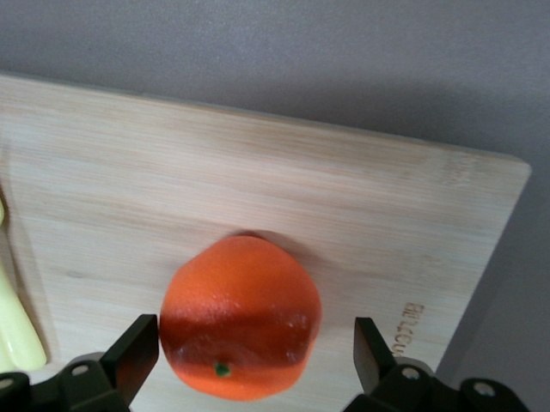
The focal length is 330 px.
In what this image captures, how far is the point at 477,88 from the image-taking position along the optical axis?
0.150m

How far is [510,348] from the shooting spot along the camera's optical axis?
0.664 ft

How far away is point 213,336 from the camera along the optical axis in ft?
0.426

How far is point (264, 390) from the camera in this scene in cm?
14.0

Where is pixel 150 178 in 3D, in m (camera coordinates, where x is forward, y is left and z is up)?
(0.167, 0.064, 0.016)

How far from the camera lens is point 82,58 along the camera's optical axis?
0.524 feet

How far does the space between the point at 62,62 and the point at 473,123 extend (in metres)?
0.200

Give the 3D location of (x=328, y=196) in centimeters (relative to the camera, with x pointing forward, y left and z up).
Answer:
(16.2, -2.5, 0.6)

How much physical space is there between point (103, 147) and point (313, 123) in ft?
0.338

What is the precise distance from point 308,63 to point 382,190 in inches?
2.68

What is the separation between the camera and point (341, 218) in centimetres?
16.6

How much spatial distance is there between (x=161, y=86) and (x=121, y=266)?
0.102 metres

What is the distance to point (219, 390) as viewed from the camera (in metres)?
0.140

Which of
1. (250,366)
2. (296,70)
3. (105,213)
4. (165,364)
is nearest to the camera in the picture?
(250,366)

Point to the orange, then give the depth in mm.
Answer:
(241,318), 130 mm

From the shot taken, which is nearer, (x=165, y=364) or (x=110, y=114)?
(x=110, y=114)

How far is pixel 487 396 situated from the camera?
0.093m

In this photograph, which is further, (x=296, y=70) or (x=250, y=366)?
(x=296, y=70)
